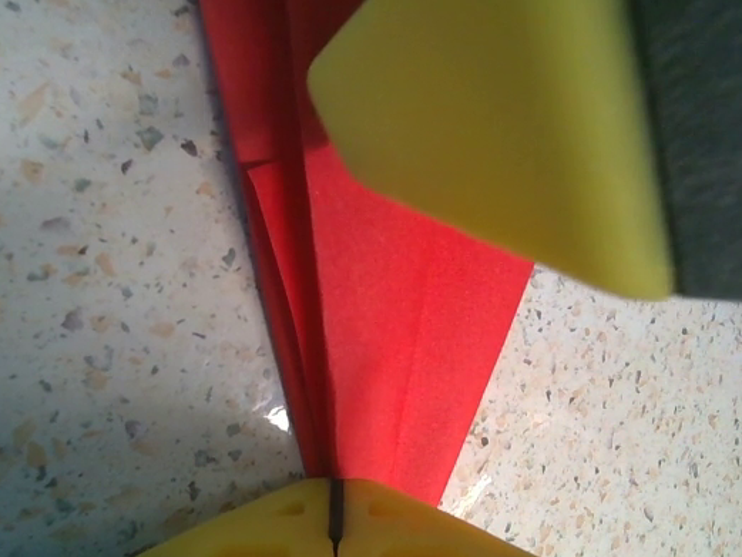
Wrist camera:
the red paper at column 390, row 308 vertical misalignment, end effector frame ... up by 3 centimetres
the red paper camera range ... 9 centimetres
